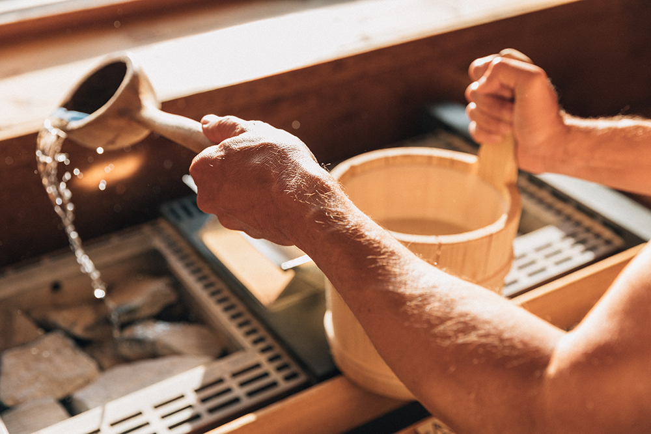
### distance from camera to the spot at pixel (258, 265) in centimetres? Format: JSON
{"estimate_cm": 114}

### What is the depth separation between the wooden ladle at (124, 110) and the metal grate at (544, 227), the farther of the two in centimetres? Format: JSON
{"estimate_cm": 23}

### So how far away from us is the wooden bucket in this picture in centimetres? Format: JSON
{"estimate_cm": 104}

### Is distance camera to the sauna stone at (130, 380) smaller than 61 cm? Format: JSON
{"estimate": false}

